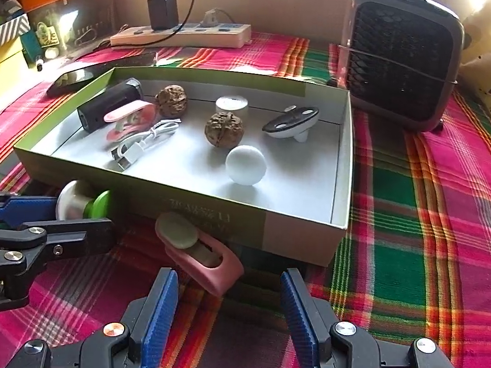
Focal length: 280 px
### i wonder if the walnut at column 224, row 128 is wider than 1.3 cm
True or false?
True.

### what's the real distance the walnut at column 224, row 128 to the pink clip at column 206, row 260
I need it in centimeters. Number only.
10.1

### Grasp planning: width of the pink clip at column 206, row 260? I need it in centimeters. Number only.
2.0

